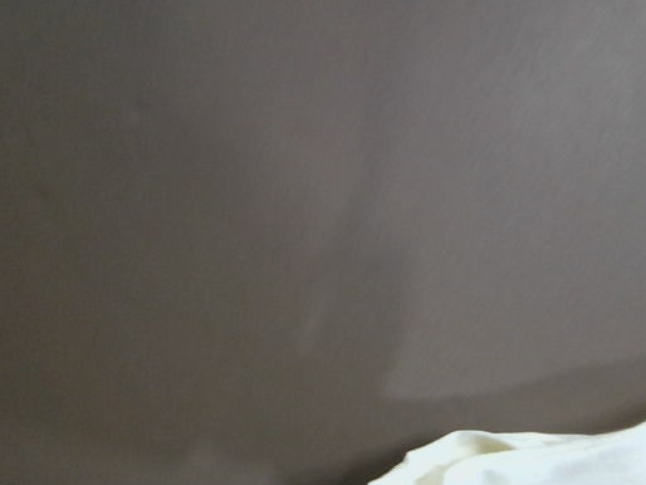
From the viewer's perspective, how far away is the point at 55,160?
16.1 cm

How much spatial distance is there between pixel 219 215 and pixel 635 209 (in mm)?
132

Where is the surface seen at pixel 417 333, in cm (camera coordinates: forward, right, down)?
(17.6, 2.9, 2.8)

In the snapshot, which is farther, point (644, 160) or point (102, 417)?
point (644, 160)

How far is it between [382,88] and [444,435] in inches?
4.21

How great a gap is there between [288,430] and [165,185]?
7.9cm

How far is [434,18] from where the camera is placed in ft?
0.582

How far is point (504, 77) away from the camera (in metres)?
0.180

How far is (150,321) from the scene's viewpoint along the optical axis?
0.536 ft

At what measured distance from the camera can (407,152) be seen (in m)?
0.176

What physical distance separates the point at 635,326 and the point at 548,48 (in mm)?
94

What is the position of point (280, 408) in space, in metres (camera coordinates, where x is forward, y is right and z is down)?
(0.169, -0.012, 0.049)

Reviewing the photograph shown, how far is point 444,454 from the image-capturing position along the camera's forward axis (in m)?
0.172

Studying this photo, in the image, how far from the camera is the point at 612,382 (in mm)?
189

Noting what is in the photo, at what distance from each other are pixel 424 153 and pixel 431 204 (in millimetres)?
15

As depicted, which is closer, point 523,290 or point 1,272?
point 1,272

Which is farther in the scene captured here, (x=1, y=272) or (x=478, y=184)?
(x=478, y=184)

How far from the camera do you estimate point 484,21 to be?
0.590ft

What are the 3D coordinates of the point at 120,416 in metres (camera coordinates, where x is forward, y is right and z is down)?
(0.162, -0.056, 0.048)

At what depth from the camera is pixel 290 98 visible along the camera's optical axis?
17.0 cm

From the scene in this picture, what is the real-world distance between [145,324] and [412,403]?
0.082 meters
